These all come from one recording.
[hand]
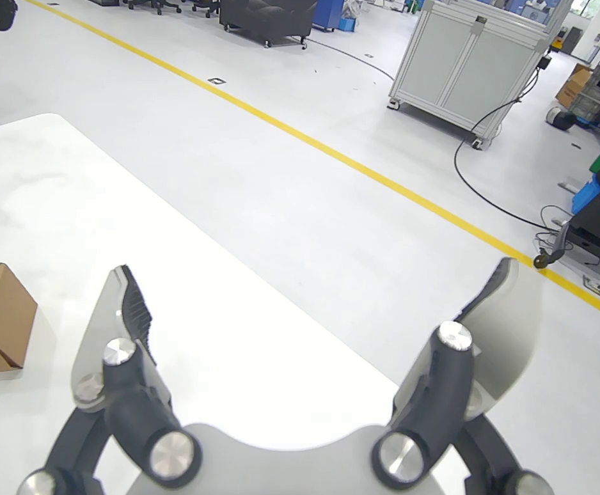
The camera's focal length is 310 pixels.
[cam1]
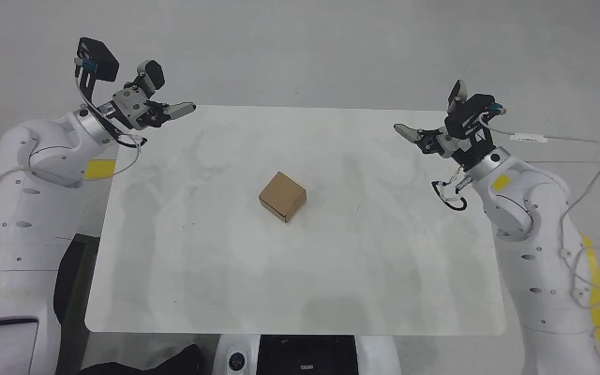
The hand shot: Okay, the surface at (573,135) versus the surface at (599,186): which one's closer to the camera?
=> surface at (599,186)
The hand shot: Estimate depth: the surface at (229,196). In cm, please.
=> 147
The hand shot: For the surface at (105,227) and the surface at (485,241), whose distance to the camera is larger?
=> surface at (485,241)
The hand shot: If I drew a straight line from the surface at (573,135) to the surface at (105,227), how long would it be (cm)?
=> 511
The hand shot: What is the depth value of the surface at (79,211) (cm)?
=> 46
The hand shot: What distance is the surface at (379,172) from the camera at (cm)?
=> 193
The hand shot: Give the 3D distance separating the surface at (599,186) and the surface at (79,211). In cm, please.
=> 297
